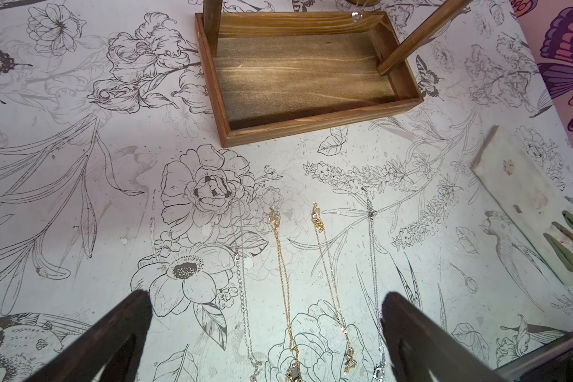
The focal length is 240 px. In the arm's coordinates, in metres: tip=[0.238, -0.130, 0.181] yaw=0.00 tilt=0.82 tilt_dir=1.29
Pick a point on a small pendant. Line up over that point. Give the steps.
Small pendant: pixel (350, 363)
Where the gripper would land: (221, 271)
Offset right in the image ≈ 0.149 m
Offset up in the image ≈ -0.094 m
Image right, in the arm's axes = (cos(yaw), sin(yaw)) = (cos(0.00), sin(0.00)) = (1.000, 0.000)
Image up, in the arm's axes = (-sin(yaw), cos(yaw)) = (0.000, 1.000)
Move = offset right × image right + offset up × image up = 0.149 × (1.000, 0.000) + (-0.094) × (0.000, 1.000) = (0.149, -0.094) m
Target = tip + move = (0.238, -0.130) + (0.149, -0.094) = (0.387, -0.224) m
Distance to move = √(0.149² + (-0.094)²) = 0.176 m
Already lined up (within 0.02 m)? 0.176 ≥ 0.02, so no
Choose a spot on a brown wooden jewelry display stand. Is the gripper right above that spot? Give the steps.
Brown wooden jewelry display stand: pixel (300, 72)
Where the gripper would land: (221, 271)
Offset right in the image ≈ 0.098 m
Offset up in the image ≈ 0.251 m
Image right, in the arm's axes = (cos(yaw), sin(yaw)) = (cos(0.00), sin(0.00)) = (1.000, 0.000)
Image up, in the arm's axes = (-sin(yaw), cos(yaw)) = (0.000, 1.000)
Move = offset right × image right + offset up × image up = 0.098 × (1.000, 0.000) + 0.251 × (0.000, 1.000) = (0.098, 0.251) m
Target = tip + move = (0.238, -0.130) + (0.098, 0.251) = (0.336, 0.121) m
Distance to move = √(0.098² + 0.251²) = 0.269 m
Lined up (within 0.02 m)? 0.269 ≥ 0.02, so no
